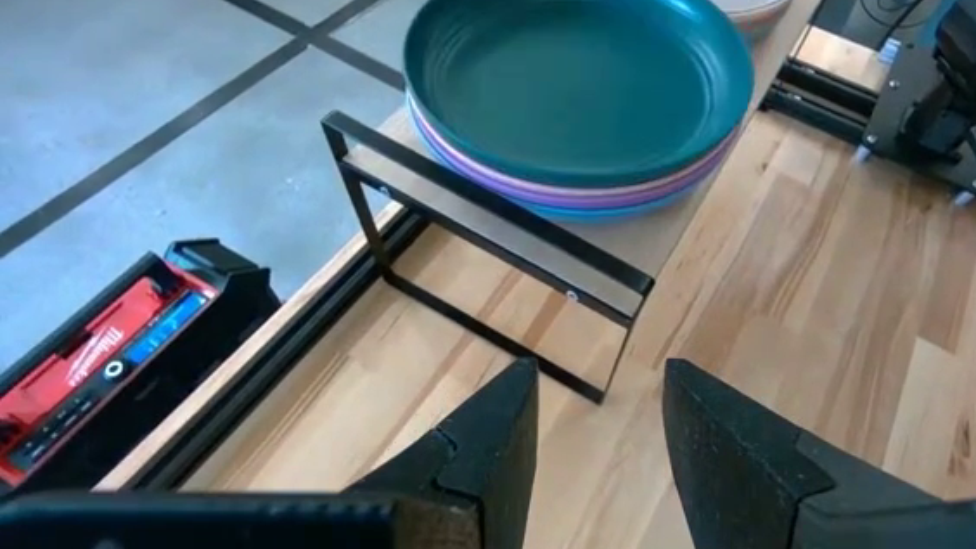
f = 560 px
Query: How far are the gripper fingertips from the green plate near (578, 68)?
Result: The gap is 273 mm.
